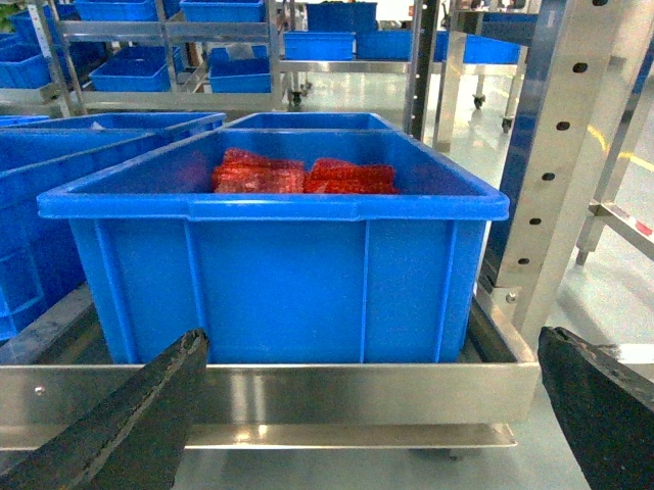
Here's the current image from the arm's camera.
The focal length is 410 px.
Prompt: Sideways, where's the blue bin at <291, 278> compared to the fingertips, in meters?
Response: Left 0.046 meters

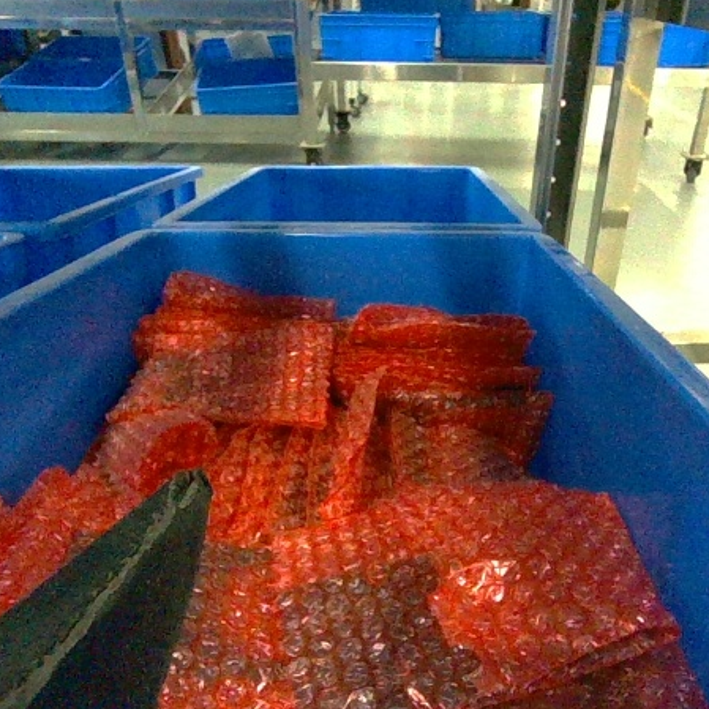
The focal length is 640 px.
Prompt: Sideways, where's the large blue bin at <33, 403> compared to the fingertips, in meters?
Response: Left 0.218 meters

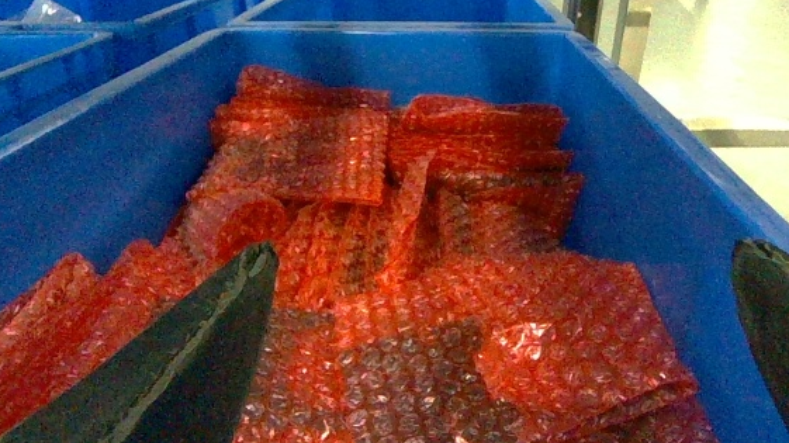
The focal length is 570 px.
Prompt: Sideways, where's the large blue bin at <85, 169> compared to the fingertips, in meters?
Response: Left 0.217 meters

